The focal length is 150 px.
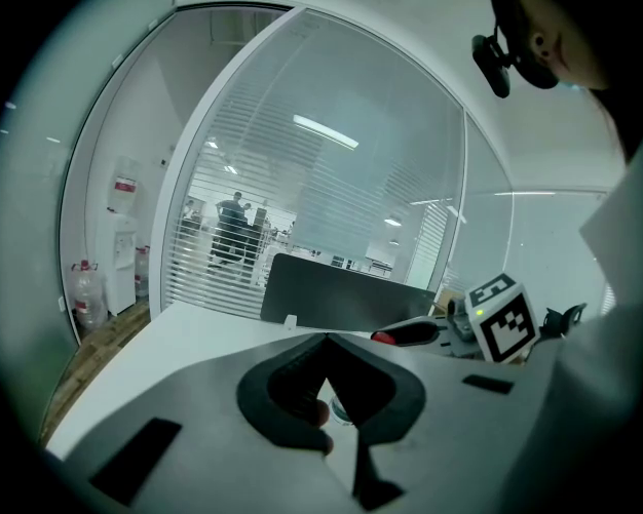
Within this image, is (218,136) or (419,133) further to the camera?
(419,133)

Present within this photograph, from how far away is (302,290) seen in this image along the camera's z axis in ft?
1.640

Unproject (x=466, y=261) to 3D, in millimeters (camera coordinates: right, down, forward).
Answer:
(971, 30, 804)

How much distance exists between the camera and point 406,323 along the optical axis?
0.202 meters

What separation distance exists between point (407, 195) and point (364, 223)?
0.265m

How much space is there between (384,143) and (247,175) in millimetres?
570

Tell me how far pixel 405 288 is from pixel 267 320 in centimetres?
57.3

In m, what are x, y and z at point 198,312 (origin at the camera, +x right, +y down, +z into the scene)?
(-0.394, 0.179, 0.408)

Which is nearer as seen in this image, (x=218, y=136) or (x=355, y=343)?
(x=355, y=343)

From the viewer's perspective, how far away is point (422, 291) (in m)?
0.666

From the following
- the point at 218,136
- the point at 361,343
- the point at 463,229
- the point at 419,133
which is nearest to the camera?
the point at 361,343

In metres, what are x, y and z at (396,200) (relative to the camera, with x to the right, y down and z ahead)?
(0.332, -0.249, 0.617)

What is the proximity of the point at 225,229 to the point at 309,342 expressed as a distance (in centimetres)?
49.9

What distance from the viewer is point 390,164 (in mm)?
572

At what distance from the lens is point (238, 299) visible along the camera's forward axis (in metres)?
0.483

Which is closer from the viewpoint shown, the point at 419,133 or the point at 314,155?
the point at 314,155

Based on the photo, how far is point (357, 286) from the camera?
0.556 m

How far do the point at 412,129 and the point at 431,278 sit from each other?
80.5 cm

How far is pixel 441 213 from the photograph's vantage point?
688 millimetres

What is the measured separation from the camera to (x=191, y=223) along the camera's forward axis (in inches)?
16.58

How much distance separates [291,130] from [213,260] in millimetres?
523

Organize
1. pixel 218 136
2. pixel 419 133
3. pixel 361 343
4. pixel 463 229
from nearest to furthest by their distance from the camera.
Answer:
pixel 361 343 → pixel 218 136 → pixel 419 133 → pixel 463 229

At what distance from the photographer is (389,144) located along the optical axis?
550 millimetres
